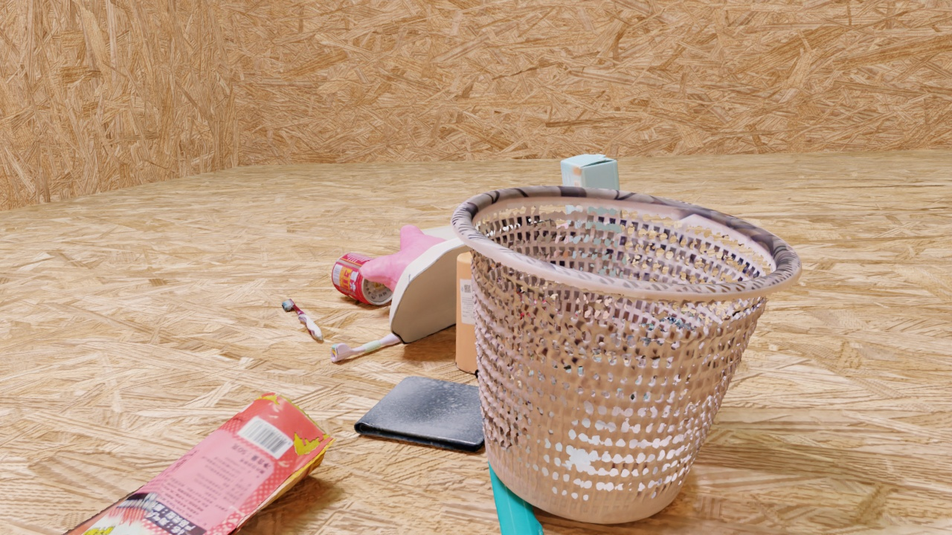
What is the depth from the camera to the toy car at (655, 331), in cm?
73.0
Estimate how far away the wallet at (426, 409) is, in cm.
62.6
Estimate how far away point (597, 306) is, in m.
0.86
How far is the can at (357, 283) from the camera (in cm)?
100.0
